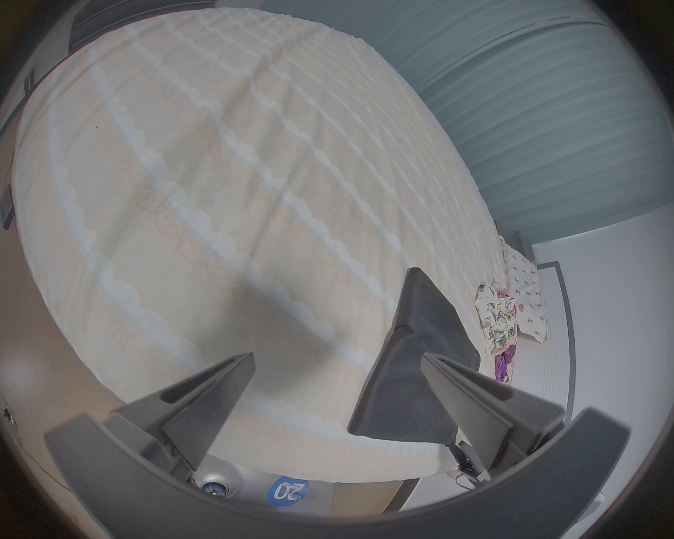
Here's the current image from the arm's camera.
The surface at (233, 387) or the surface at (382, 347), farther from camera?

the surface at (382, 347)

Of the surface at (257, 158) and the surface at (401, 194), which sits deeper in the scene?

the surface at (401, 194)

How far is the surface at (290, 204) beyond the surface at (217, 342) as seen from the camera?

approximately 5.4 centimeters

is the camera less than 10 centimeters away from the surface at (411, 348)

nope

